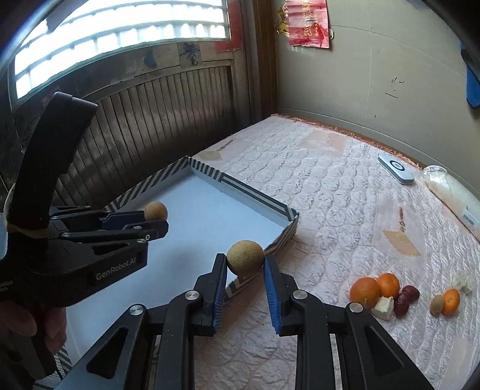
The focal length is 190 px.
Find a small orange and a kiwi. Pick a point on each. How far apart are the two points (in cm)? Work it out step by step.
Small orange: at (389, 283), depth ≈ 13.4 cm
Kiwi: at (245, 255), depth ≈ 11.4 cm
Gap in the image plane ≈ 15.5 cm
Depth gap = 13.4 − 11.4 = 2.0 cm
Total distance = √(gap in the image plane² + depth gap²) = √(15.5² + 2.0²) = 15.6 cm
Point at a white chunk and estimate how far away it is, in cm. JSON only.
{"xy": [382, 310], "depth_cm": 11.8}
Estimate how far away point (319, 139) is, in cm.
40.7
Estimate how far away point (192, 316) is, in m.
0.066
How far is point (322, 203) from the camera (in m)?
0.254
